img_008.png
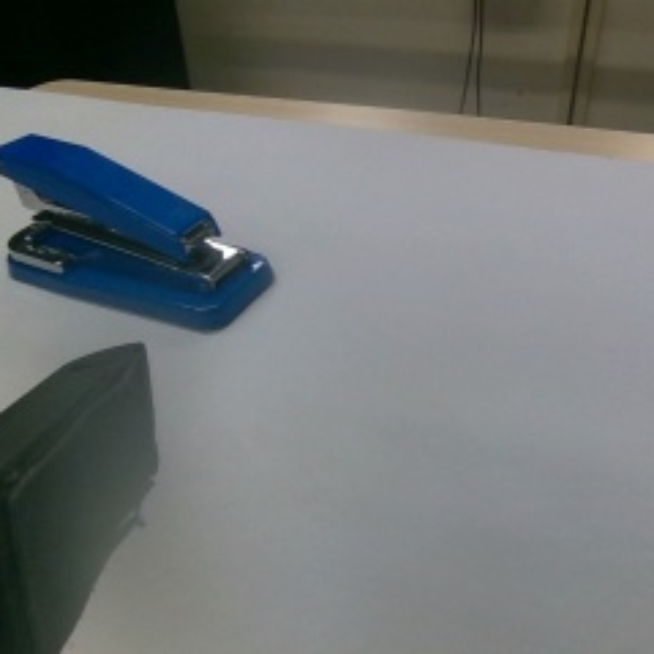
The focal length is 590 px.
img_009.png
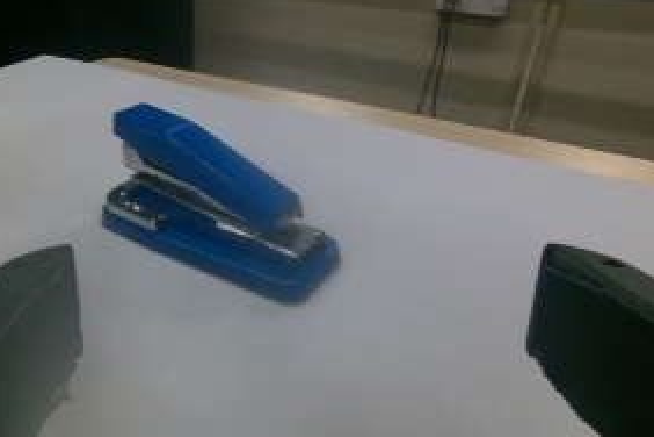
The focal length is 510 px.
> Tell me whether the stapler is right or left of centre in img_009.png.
left
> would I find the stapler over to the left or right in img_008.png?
left
